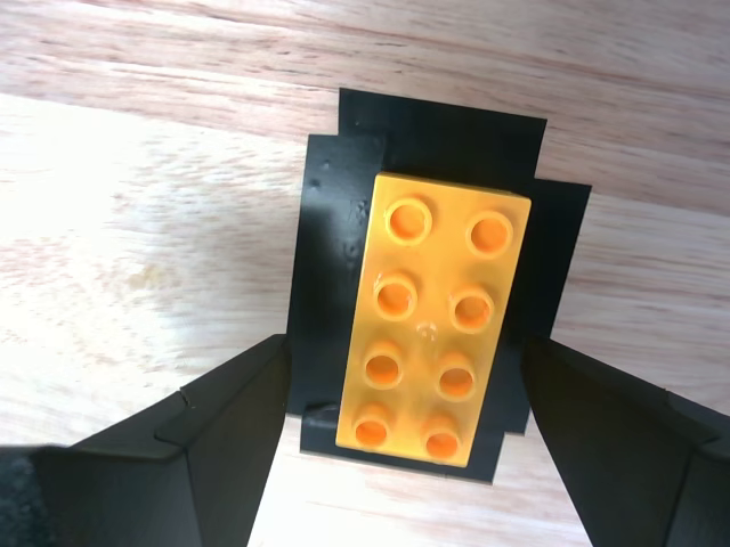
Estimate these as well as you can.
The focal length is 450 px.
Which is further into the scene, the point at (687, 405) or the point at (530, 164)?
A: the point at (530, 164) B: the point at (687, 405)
A
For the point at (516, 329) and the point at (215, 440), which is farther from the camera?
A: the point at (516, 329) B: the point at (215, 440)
A
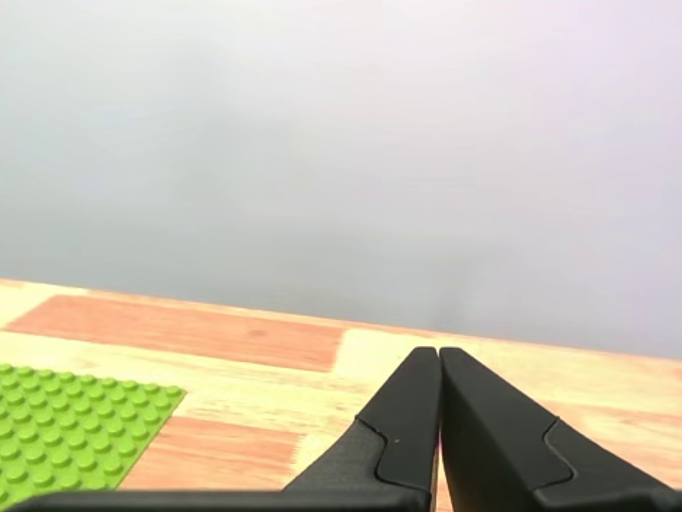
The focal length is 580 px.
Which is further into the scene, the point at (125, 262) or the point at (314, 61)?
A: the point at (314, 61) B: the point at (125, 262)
B
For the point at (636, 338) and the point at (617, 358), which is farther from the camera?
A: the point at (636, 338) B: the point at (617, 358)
A
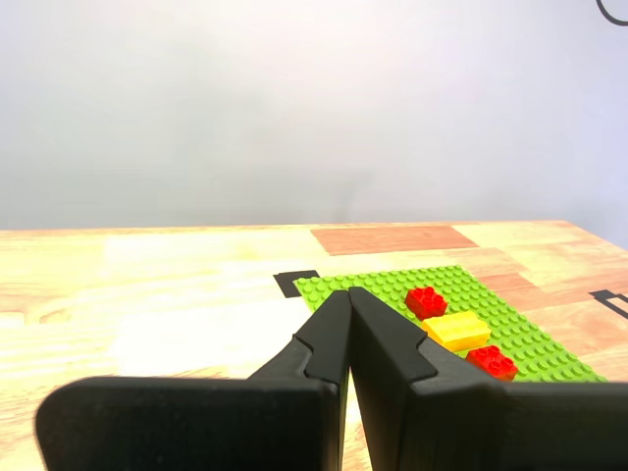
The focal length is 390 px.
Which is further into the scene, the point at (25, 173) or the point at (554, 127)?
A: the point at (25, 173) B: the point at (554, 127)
B
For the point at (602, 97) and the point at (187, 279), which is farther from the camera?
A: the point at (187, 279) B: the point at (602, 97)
B
